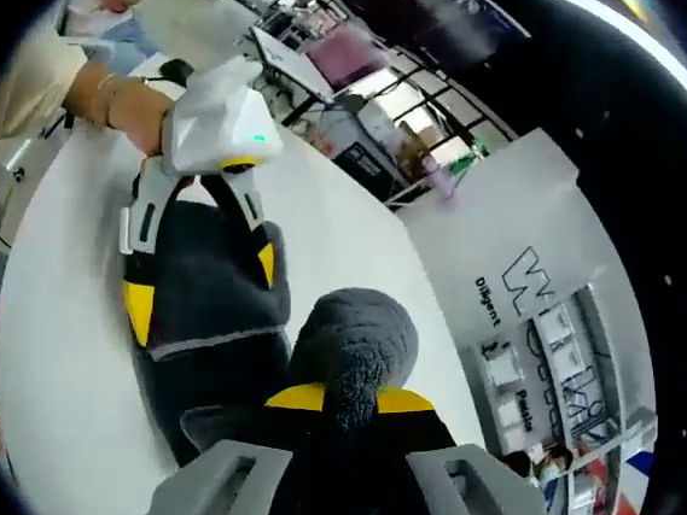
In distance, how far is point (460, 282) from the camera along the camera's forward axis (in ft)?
8.280

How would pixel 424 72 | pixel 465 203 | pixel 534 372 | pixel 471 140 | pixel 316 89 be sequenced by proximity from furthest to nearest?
pixel 424 72 → pixel 471 140 → pixel 465 203 → pixel 534 372 → pixel 316 89

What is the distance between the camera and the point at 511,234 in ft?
7.418

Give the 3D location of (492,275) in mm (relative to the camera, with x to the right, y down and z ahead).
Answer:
(1547, 177, 2343)

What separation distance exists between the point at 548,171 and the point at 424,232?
5.444ft

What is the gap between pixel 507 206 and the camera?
7.489 ft

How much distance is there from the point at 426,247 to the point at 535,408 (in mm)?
2179

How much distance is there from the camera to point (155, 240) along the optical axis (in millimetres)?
139

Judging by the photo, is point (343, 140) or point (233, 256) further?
point (343, 140)

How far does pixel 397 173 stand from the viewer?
8.239 feet

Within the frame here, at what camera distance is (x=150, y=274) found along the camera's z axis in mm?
137

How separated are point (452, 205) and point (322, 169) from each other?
2322 mm

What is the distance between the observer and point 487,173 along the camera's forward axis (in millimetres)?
2407

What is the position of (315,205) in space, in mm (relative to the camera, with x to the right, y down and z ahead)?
(-58, -109, 525)

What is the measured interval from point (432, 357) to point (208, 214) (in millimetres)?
663

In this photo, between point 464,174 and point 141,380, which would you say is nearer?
point 141,380

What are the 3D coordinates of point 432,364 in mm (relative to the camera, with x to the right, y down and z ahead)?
(247, 295, 631)

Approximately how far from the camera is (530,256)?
212.5 centimetres

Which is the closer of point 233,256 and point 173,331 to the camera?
point 173,331

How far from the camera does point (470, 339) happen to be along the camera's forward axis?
2318 millimetres

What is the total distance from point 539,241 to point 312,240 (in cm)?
264.8

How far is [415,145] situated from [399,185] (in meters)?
0.503

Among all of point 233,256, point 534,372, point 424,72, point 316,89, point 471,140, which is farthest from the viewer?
point 424,72
